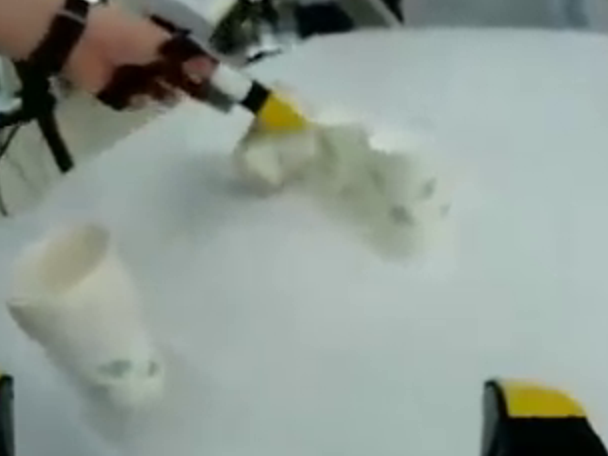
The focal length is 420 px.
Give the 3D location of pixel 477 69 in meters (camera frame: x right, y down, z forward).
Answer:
(0.303, -0.262, 0.649)

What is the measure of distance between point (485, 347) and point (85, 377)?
8.93 inches

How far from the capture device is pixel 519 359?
213mm

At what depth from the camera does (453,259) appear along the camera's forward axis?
29.5cm

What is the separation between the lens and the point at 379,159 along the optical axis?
280 millimetres

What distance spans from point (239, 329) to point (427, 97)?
1.474 feet

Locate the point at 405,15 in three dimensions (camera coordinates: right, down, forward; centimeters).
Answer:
(29.0, -56.6, 102.7)

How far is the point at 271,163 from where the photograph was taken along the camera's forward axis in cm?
38.6

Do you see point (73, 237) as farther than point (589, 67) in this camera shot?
No

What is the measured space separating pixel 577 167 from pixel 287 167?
28.8cm

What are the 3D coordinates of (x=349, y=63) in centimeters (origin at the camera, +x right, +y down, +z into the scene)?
(10.0, -33.7, 82.8)

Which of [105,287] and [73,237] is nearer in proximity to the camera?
[105,287]

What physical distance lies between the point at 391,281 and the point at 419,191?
65 mm

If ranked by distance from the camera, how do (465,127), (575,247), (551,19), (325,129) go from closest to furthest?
(575,247) < (325,129) < (465,127) < (551,19)

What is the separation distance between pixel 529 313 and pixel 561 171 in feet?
0.618

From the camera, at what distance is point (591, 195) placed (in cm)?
31.3

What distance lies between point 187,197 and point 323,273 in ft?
0.722

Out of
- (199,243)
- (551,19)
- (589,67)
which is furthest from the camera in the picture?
(551,19)

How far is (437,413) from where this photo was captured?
20.0 cm

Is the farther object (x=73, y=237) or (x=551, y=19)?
(x=551, y=19)

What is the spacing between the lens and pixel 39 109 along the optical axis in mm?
663

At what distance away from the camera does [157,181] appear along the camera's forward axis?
52.2 centimetres

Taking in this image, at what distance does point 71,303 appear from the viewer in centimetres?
17.2
